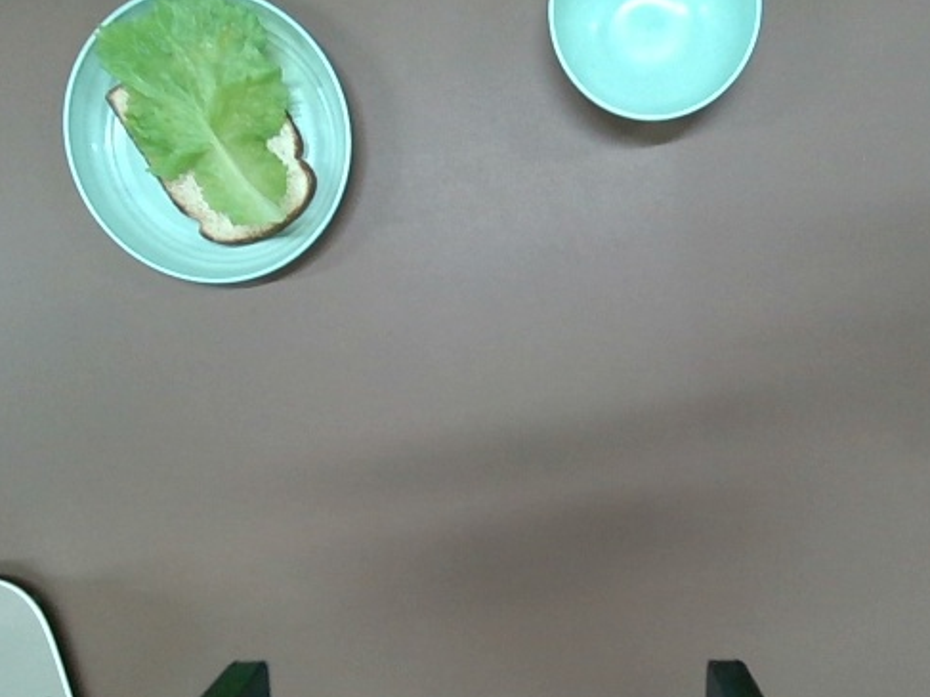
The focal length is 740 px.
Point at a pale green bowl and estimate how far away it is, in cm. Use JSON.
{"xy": [652, 8], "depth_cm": 50.4}
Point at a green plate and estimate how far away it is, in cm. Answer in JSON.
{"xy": [125, 197], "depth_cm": 52.8}
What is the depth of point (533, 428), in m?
0.565
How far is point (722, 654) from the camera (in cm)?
59.5
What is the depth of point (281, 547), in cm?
58.2
